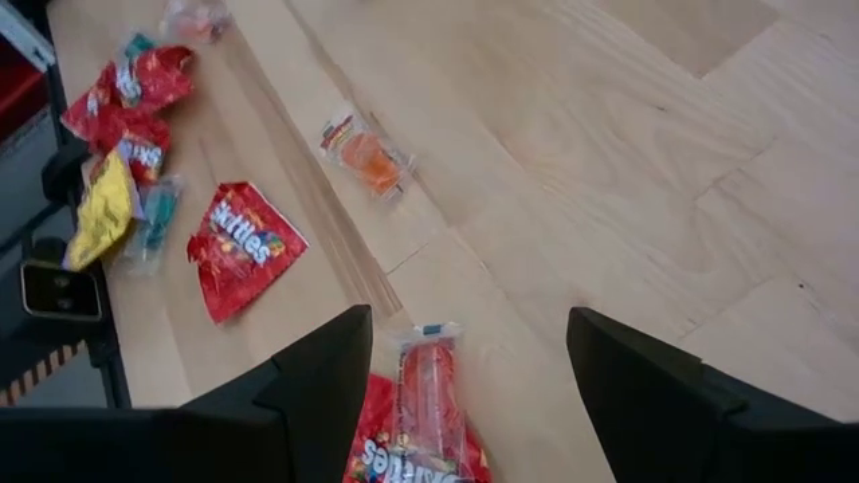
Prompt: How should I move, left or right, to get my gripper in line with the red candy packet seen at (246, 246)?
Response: Left

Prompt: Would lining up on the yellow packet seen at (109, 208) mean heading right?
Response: No

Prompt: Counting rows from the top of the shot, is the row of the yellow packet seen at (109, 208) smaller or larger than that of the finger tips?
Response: Smaller

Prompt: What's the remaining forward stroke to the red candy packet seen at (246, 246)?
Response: 152 millimetres

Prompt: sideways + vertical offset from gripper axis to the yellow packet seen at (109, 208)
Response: 237 millimetres left and 27 millimetres down

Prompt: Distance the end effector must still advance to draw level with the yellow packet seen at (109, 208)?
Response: 196 millimetres

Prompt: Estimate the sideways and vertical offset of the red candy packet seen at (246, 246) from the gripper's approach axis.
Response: 123 millimetres left and 38 millimetres down

